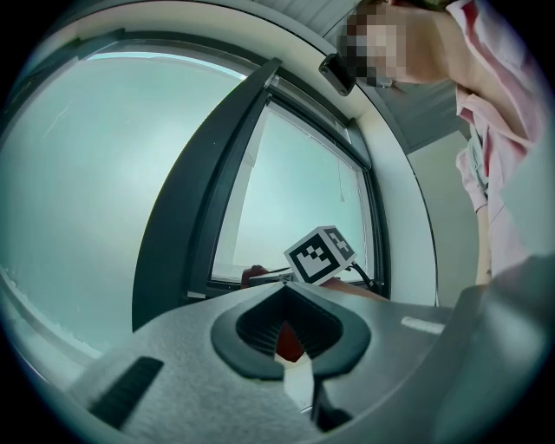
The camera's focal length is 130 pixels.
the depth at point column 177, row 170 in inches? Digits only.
7.8

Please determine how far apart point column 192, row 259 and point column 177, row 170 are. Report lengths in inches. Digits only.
6.5

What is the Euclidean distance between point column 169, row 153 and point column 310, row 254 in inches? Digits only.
16.6

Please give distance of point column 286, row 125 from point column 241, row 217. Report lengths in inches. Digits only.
21.1

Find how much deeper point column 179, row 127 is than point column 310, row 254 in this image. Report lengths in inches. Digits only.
4.8

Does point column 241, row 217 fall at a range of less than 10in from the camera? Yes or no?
no

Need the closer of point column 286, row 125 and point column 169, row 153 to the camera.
point column 169, row 153

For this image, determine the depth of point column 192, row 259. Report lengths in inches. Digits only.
8.0

